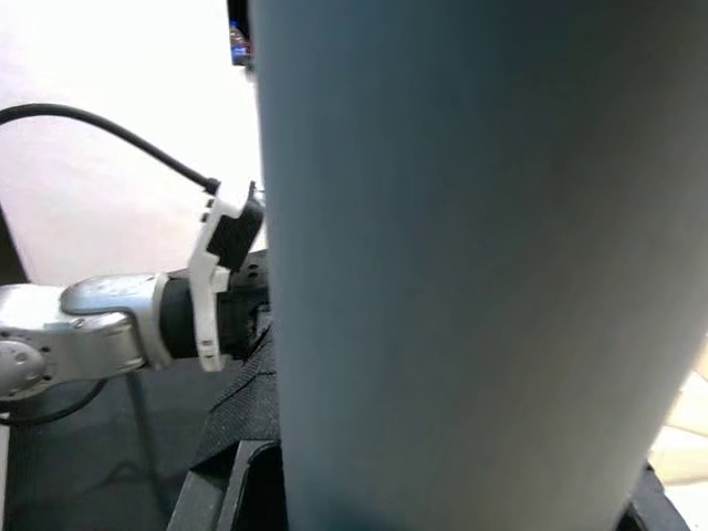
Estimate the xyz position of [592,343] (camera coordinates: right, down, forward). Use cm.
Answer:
(2.5, 0.9, 4.6)

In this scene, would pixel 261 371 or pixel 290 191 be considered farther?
pixel 261 371

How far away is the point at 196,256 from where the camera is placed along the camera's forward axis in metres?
0.233

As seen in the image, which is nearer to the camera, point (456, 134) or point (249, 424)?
point (456, 134)

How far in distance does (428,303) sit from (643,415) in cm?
3.2

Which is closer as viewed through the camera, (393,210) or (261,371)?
(393,210)

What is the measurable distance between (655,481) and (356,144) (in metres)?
0.065

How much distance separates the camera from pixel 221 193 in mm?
216

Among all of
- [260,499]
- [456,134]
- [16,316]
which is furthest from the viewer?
[16,316]

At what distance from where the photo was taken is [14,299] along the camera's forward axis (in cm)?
24.7

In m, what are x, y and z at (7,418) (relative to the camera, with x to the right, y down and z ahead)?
(-0.233, 0.108, 0.299)

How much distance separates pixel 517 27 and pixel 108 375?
283 mm

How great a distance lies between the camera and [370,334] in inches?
1.93

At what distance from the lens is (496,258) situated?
0.142ft

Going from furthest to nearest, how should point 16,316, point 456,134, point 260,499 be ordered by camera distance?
1. point 16,316
2. point 260,499
3. point 456,134

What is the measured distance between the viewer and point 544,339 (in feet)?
0.150

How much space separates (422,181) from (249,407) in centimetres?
4.7

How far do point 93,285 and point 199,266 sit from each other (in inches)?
2.93

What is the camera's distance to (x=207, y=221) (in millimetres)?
220

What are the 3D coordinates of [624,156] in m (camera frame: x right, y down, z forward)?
(0.024, -0.009, 0.040)

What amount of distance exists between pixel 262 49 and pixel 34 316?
262 mm

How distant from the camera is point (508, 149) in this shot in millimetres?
40

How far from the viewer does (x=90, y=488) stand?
0.282 m
